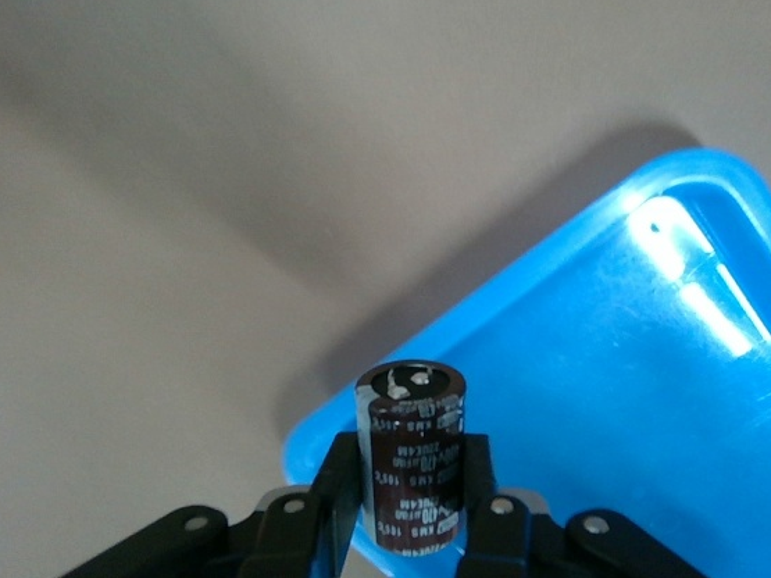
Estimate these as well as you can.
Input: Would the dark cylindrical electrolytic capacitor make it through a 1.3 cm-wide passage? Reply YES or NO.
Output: NO
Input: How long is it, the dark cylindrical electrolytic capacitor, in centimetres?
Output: 5.3 cm
